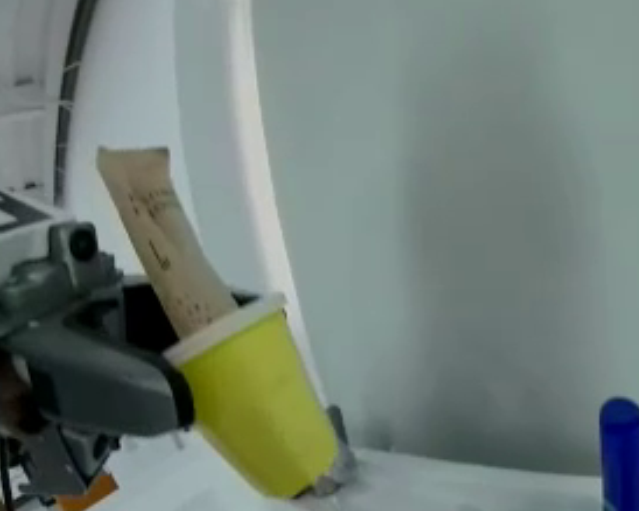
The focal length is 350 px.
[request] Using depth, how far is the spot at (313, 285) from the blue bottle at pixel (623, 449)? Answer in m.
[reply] 0.640 metres
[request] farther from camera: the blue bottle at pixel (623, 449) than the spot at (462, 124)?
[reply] no
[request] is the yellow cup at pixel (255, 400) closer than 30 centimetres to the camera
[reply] yes
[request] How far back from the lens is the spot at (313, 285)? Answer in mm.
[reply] 744 millimetres
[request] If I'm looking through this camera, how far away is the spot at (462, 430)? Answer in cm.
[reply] 49.4 centimetres
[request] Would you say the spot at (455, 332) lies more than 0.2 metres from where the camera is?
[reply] yes
